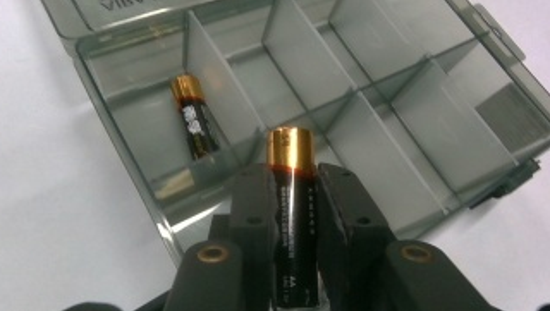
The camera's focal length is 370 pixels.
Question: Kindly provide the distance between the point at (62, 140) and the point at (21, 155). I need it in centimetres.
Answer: 2 cm

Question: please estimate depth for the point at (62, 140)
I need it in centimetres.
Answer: 16 cm

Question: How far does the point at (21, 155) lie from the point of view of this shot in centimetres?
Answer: 16 cm

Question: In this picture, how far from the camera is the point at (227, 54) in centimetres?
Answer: 20 cm

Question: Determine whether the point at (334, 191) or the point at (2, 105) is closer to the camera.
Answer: The point at (334, 191)

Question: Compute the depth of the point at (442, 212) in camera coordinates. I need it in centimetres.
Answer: 15 cm

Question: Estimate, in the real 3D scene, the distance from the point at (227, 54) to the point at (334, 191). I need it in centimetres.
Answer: 14 cm

